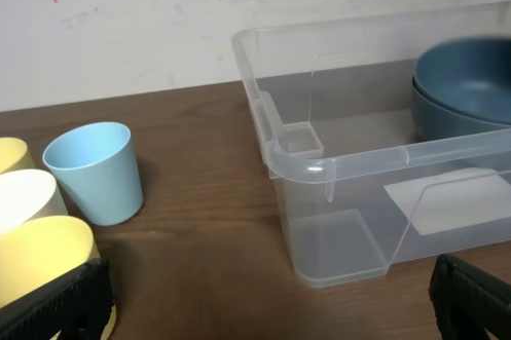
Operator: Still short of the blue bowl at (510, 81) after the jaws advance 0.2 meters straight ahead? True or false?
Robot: true
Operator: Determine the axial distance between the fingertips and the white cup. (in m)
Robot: 0.167
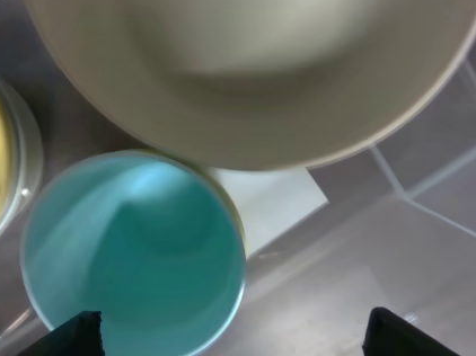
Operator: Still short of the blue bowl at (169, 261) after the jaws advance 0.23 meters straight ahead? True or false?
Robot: false
